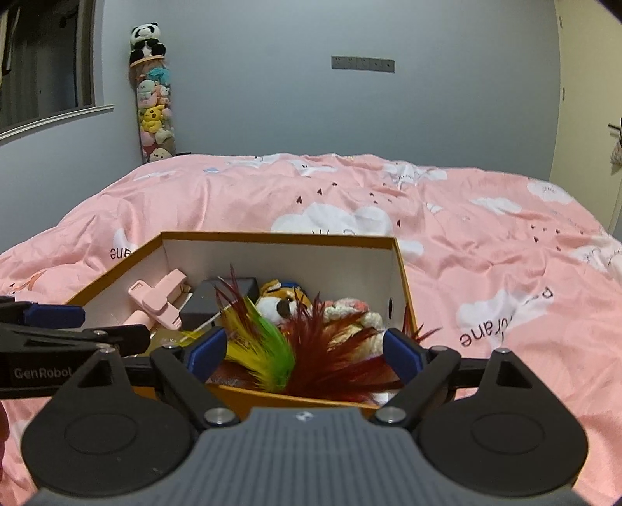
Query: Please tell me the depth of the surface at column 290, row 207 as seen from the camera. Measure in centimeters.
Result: 48.4
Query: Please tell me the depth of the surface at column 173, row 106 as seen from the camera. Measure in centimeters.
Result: 179.0
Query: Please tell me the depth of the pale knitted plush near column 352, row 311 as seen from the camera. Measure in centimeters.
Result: 23.6
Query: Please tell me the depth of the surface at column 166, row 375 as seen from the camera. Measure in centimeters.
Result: 7.0
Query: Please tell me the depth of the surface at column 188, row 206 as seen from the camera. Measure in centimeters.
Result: 47.7
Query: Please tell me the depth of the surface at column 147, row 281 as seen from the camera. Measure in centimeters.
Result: 31.8
